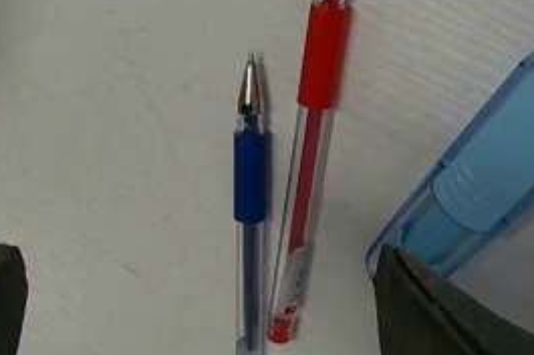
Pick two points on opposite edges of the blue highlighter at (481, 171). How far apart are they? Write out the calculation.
Real size ~ 2.6 cm
Endpoints: (452, 141), (523, 213)
Size in pixels = sqrt((523 - 452)**2 + (213 - 141)**2) = 101 px
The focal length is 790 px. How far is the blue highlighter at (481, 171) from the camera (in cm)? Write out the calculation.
Distance from the camera = focal length * real size / size in pixels = 790 * 2.6 / 101 = 20.3 cm
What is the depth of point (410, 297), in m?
0.123
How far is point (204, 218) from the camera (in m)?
0.274
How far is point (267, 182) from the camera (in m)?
0.253
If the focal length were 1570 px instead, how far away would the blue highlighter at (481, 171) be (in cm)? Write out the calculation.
Distance from the camera = focal length * real size / size in pixels = 1570 * 2.6 / 101 = 40.4 cm
